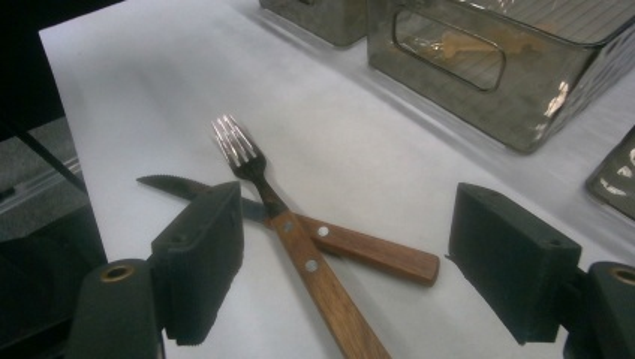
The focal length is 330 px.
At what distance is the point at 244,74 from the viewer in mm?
296

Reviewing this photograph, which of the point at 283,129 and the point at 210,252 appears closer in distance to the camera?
the point at 210,252

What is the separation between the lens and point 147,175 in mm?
237

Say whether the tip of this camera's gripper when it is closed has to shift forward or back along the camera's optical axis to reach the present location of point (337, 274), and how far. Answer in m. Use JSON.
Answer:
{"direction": "forward", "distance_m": 0.063}

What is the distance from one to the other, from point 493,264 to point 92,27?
0.487m

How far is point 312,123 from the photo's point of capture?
24.8 centimetres

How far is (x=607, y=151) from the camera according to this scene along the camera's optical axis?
0.653 feet

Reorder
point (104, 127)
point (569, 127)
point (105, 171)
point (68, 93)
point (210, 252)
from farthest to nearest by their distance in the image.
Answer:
point (68, 93) → point (104, 127) → point (105, 171) → point (569, 127) → point (210, 252)

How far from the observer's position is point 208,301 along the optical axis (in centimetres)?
7.3

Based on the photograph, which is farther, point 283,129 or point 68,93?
point 68,93

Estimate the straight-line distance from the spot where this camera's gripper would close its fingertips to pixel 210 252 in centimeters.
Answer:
5.2

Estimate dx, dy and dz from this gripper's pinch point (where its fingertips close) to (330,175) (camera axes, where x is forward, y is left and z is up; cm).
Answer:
(10.3, 0.0, 0.9)

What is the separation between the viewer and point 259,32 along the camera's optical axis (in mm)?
336

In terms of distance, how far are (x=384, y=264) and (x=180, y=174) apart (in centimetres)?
15.6

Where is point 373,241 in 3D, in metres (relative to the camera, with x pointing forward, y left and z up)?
(0.173, -0.030, -0.033)

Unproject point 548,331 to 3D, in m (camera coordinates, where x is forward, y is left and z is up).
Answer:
(0.070, -0.050, -0.033)

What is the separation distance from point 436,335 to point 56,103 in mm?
1424

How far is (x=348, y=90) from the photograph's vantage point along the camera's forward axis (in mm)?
265

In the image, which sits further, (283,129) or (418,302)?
(283,129)

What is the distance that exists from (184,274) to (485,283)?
74 mm

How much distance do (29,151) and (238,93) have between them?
4.655 ft

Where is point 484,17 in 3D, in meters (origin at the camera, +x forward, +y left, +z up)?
(0.171, -0.089, 0.086)

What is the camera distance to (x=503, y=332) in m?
0.150

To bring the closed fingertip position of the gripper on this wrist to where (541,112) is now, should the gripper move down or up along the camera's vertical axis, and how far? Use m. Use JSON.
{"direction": "up", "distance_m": 0.044}

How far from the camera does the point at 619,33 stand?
5.79 inches

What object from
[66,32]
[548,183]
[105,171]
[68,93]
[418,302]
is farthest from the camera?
[66,32]

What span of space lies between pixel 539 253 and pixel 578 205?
0.501 feet
